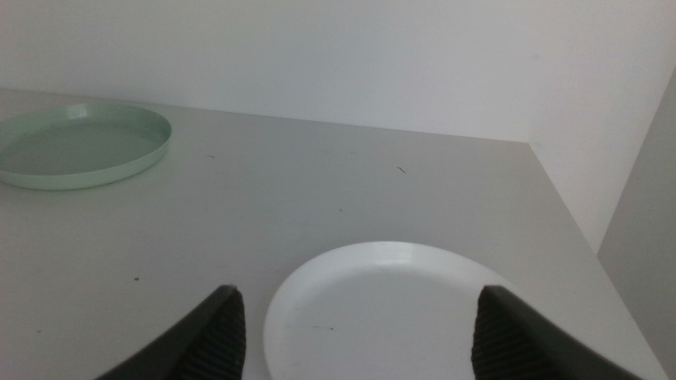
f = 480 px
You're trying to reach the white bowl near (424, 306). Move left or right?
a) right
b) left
a)
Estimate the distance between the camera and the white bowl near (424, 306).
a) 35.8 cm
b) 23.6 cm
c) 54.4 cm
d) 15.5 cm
a)
